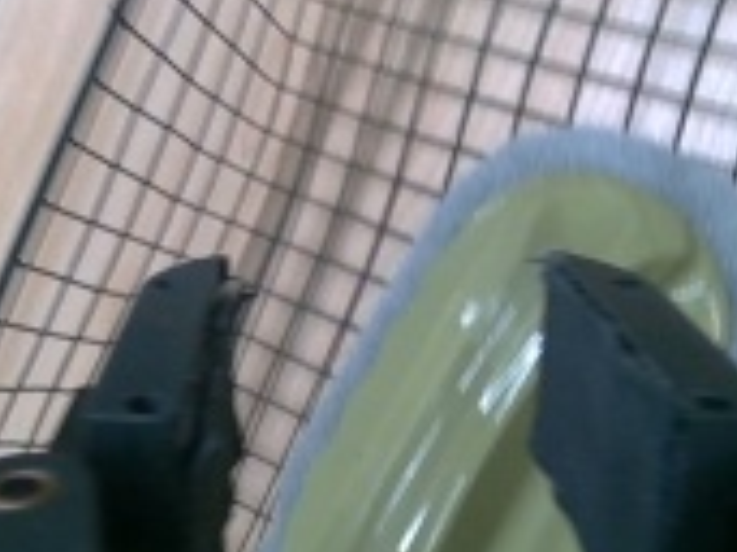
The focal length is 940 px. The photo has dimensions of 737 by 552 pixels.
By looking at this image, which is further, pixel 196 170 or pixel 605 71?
pixel 196 170

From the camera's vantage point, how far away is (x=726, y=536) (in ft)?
0.254

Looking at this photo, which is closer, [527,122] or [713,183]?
[713,183]

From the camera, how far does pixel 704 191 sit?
19.2 cm

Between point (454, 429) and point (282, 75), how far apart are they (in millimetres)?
121

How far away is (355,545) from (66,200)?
5.78 inches

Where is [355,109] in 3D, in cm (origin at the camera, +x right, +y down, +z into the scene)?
(-0.4, -4.4, 24.7)

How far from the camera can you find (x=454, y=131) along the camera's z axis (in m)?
0.236

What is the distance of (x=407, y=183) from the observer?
23.8 centimetres

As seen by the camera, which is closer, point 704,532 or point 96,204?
point 704,532

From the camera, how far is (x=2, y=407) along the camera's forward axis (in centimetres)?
26.9

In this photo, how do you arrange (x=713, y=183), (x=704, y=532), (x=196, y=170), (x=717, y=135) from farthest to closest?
1. (x=196, y=170)
2. (x=717, y=135)
3. (x=713, y=183)
4. (x=704, y=532)

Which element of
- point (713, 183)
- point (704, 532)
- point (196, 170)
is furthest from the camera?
point (196, 170)

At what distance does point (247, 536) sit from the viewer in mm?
235

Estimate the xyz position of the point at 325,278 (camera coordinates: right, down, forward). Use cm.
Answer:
(-1.2, 0.1, 24.1)

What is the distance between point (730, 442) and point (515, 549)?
0.108 meters

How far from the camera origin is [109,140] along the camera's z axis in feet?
0.890

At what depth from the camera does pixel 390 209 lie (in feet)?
0.781

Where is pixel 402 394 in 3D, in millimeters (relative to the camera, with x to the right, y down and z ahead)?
(6, 23, 185)

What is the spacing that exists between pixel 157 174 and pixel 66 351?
57 millimetres

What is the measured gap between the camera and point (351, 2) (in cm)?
25.3

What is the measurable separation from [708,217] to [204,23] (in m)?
0.151
